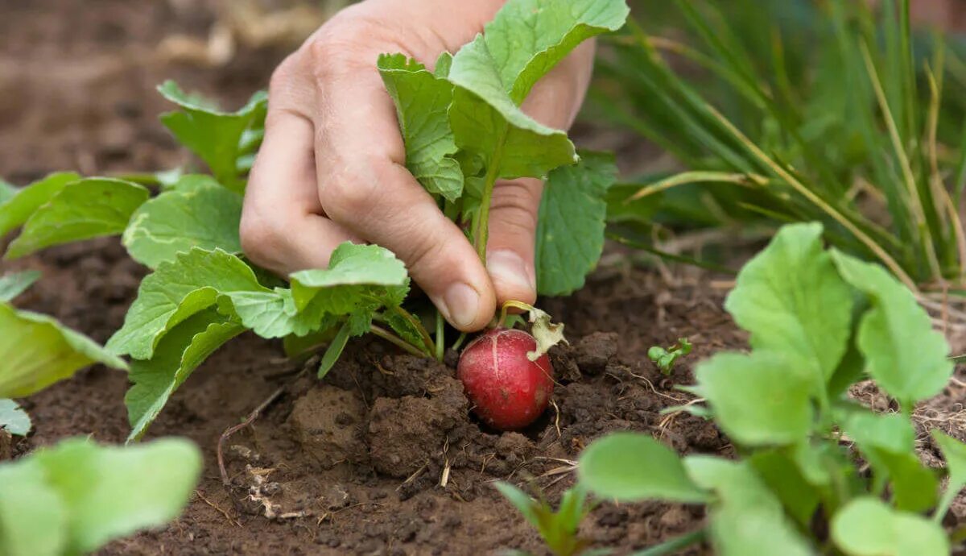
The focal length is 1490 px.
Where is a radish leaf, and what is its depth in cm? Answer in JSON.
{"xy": [895, 334], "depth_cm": 40.6}
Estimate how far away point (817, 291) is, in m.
0.418
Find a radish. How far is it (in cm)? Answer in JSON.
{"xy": [506, 378], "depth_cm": 48.8}
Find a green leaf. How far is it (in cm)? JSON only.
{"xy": [794, 300], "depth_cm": 41.9}
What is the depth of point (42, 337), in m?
0.433
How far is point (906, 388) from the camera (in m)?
0.408
